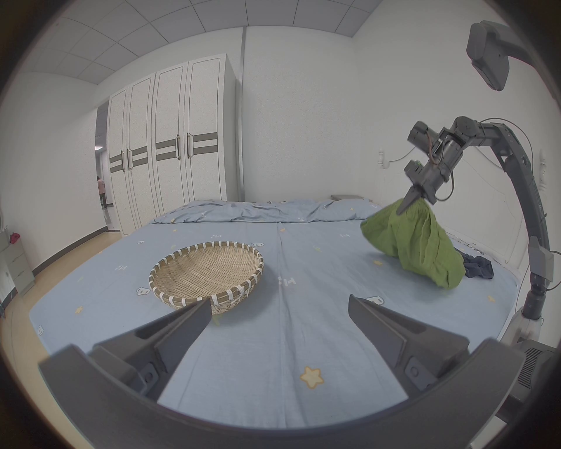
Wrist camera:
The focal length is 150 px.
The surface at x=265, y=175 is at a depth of 1.8 meters.
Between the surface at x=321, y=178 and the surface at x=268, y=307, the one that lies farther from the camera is the surface at x=321, y=178.
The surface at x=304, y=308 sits 0.3 meters from the camera.
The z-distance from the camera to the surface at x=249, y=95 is 1.5 meters.
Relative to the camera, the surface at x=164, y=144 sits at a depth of 1.1 meters.
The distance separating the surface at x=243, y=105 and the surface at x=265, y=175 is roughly 0.9 meters.
